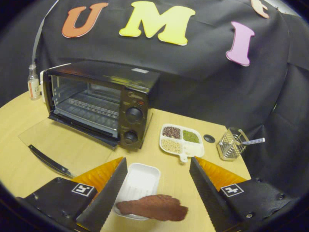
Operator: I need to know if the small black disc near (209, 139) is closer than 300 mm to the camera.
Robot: No
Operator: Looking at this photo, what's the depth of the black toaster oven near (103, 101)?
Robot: Close to 17.9 in.
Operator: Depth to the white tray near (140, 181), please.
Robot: Close to 9.7 in.
